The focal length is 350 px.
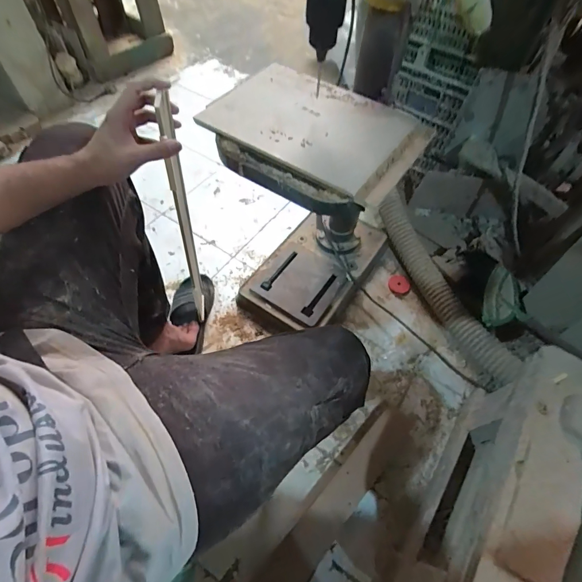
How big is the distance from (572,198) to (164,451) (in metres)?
1.08

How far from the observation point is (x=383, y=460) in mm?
788

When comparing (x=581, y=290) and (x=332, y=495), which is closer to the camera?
(x=332, y=495)

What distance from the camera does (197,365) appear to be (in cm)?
45.3

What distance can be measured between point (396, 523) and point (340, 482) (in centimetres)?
13.3

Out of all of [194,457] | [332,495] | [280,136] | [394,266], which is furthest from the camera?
[394,266]

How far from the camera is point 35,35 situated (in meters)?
1.16

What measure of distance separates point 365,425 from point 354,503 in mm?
161

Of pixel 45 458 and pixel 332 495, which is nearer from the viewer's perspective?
pixel 45 458

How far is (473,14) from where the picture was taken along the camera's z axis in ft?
1.50

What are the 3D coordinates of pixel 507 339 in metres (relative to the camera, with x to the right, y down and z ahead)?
(0.594, 0.133, 0.952)

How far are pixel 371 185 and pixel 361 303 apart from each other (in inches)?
20.82

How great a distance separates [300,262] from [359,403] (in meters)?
0.54

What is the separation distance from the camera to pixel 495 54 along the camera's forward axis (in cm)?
89.4

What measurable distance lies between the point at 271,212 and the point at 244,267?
0.802 feet

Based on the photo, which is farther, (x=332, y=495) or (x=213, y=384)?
(x=332, y=495)

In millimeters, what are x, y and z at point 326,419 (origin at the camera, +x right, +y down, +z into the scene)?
(49, 176, 475)

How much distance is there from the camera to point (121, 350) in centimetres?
43.1

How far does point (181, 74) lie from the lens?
1.76m

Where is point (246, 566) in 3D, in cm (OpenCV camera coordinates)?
(-8.5, 52.8, 66.5)

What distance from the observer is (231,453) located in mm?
391

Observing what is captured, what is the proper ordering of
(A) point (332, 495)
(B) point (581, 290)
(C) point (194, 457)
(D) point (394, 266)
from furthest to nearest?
(D) point (394, 266) → (B) point (581, 290) → (A) point (332, 495) → (C) point (194, 457)

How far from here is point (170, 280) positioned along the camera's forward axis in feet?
3.24
